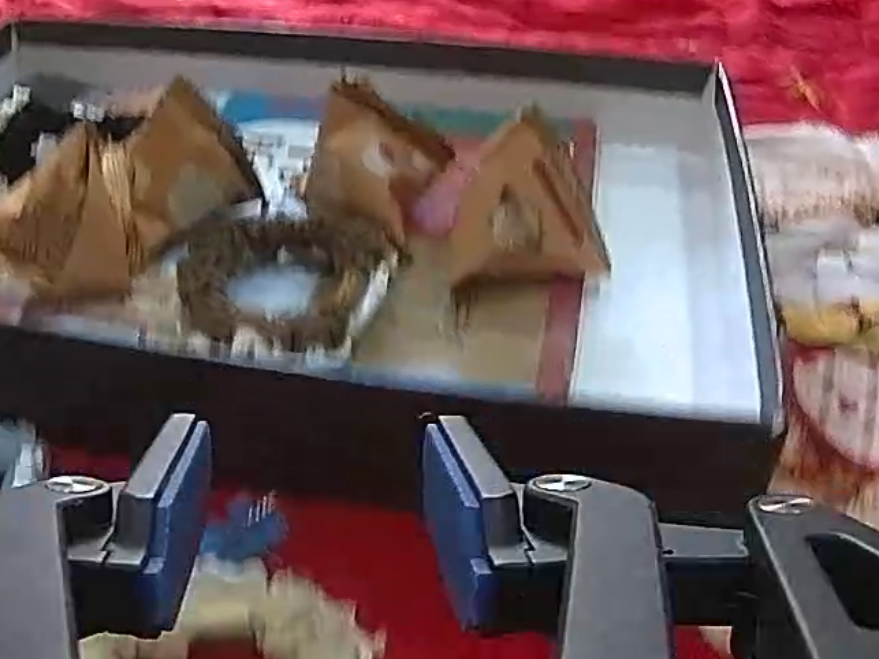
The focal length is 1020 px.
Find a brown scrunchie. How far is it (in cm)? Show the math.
Pixel: (345, 252)
Edges: (176, 282), (368, 284)
Apparent span = sqrt((368 - 176)^2 + (284 - 282)^2) = 192 px
Physical span ≈ 5.6 cm
Depth = focal length * physical span / apparent span = 1020 * 5.6 / 192 = 29.8 cm
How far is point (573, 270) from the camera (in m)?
0.312
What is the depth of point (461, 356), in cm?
28.8
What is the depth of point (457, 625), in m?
0.211
